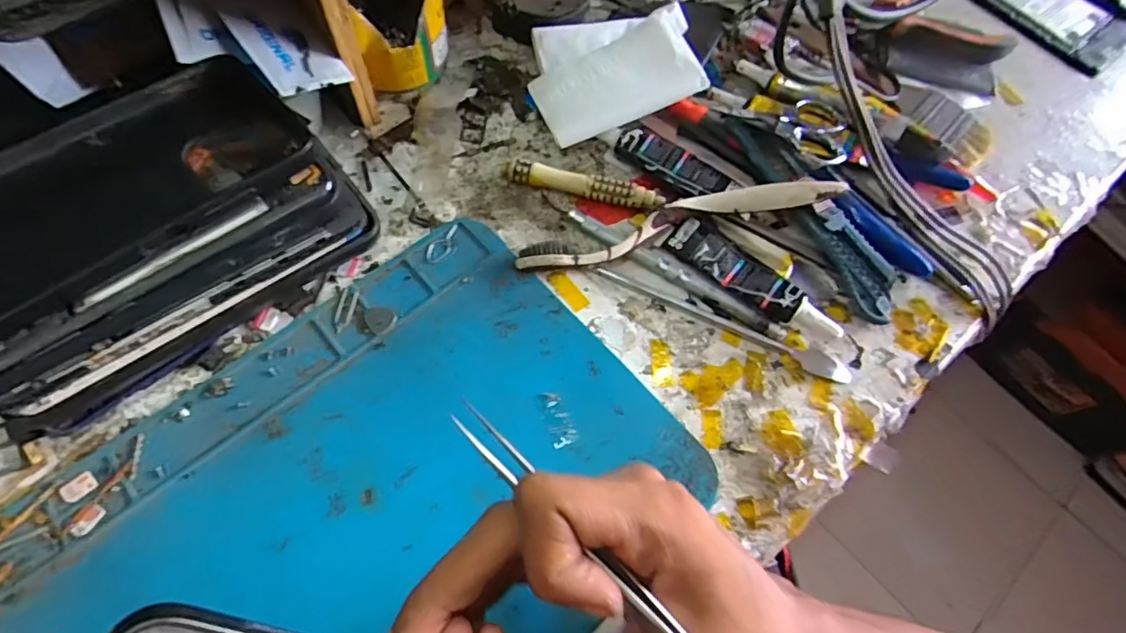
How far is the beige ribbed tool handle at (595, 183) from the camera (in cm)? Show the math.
Edges: (505, 168), (665, 202)
True size ≈ 9.3 cm
Size in pixels = √((665 − 505)² + (202 − 168)²) = 164 px
Focal length ≈ 580 px
Depth = focal length × true size ÷ size in pixels = 580 × 9.3 ÷ 164 = 32.9 cm
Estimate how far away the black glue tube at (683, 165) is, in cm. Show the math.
Edges: (621, 132), (725, 190)
True size ≈ 6.9 cm
Size in pixels = √((725 − 621)² + (190 − 132)²) = 119 px
Depth = focal length × true size ÷ size in pixels = 580 × 6.9 ÷ 119 = 33.6 cm
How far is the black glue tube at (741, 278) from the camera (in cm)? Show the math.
Edges: (675, 227), (841, 337)
True size ≈ 10.6 cm
Size in pixels = √((841 − 675)² + (337 − 227)²) = 199 px
Depth = focal length × true size ÷ size in pixels = 580 × 10.6 ÷ 199 = 30.9 cm
